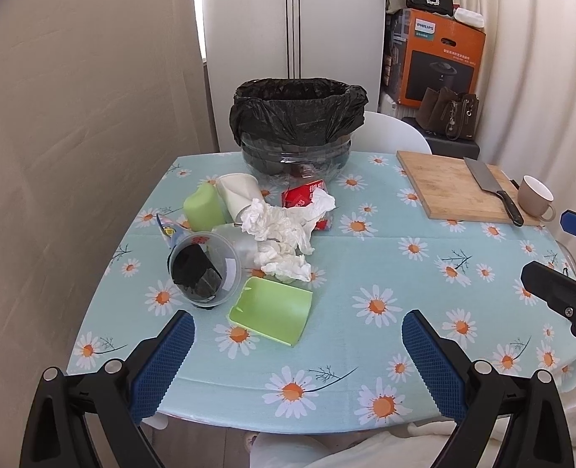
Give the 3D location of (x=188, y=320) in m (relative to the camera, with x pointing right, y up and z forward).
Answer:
(-0.044, -0.038, 0.104)

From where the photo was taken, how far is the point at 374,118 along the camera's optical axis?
673mm

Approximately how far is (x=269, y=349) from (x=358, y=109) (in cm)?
40.8

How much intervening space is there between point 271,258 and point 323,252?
9.8cm

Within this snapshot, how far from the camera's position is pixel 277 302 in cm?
31.3

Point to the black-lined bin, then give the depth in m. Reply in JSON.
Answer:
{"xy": [298, 123], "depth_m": 0.393}

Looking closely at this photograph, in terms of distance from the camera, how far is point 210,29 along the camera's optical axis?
3.429ft

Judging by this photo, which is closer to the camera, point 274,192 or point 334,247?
point 334,247

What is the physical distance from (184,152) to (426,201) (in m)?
1.050

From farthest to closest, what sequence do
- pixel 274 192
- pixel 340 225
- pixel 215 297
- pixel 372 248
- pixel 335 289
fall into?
1. pixel 274 192
2. pixel 340 225
3. pixel 372 248
4. pixel 335 289
5. pixel 215 297

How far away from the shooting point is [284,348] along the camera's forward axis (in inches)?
11.38

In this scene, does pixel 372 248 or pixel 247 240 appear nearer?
pixel 247 240

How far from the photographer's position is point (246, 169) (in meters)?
0.582

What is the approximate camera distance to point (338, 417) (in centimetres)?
22.4

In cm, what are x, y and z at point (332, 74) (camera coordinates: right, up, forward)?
(24.1, 89.8, 124.3)

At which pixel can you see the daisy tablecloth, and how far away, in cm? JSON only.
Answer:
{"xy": [382, 261], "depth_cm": 37.7}

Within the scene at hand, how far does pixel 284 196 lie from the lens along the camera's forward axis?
48.1 cm

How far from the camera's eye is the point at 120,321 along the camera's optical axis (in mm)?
311

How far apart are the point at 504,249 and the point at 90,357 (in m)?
0.742

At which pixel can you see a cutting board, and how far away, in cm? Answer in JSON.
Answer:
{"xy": [457, 190], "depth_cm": 48.1}
